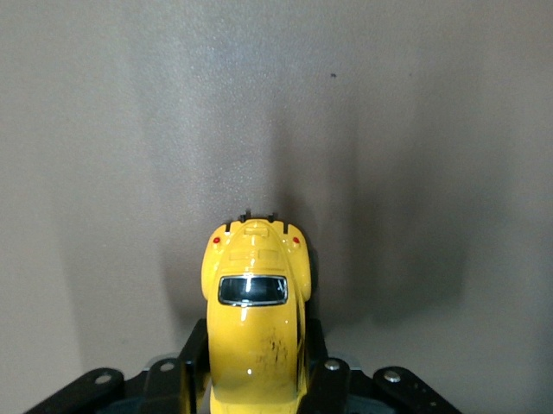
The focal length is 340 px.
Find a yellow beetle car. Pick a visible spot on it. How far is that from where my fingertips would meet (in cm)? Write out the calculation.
Where the fingertips would meet: at (258, 337), depth ≈ 16.4 cm
Yellow beetle car: at (256, 272), depth ≈ 12.7 cm
Ahead = object depth - fingertip depth = 12.7 - 16.4 = -3.7 cm
Right of the fingertips ≈ 0.2 cm
Down from the fingertips ≈ -3.9 cm
Total distance = √(ahead² + right² + down²) = √((-3.7)² + 0.2² + (-3.9)²) = 5.4 cm
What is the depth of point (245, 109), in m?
0.137
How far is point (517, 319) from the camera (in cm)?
15.6
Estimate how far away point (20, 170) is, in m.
0.147
